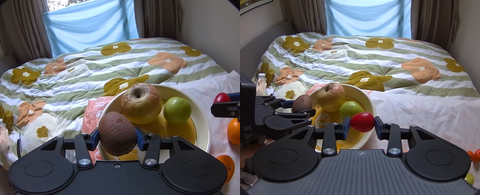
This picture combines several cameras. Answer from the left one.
Query: Estimate the wrinkled apple at (142, 103)'s real width, not how big it looks in the image. Roughly is fine. Reply in plain English.
Result: The wrinkled apple at (142, 103) measures 0.07 m across.
Query: Compute the norm of the vector from the cream bowl at (202, 120) to the white cloth at (202, 93). Roughly is fine. Reply in plain English.
Result: The 3D distance between the cream bowl at (202, 120) and the white cloth at (202, 93) comes to 0.12 m.
Query: Camera distance of the kiwi at (117, 134)? Roughly is fine. Reply in plain English.
Result: The picture puts the kiwi at (117, 134) at a depth of 0.12 m.
